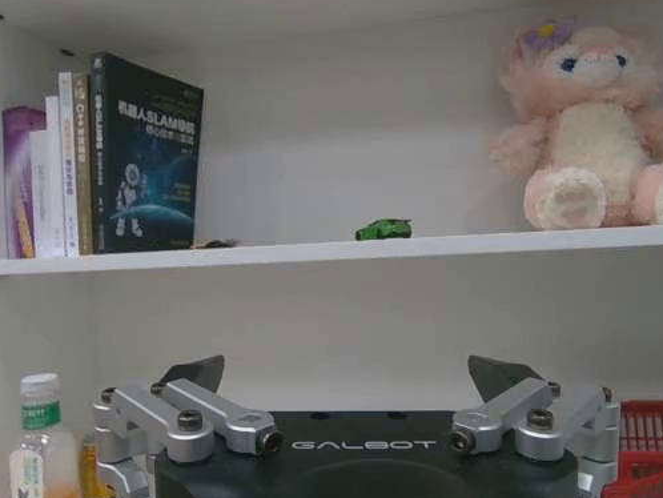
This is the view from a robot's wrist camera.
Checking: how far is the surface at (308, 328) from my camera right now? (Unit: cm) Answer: 79.7 cm
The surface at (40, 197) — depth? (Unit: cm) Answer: 67.7 cm
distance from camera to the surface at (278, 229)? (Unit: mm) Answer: 801 mm
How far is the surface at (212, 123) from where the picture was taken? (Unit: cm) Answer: 81.8 cm
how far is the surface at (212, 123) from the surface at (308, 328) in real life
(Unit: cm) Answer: 35.3 cm
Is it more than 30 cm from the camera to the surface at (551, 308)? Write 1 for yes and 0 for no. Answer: 1
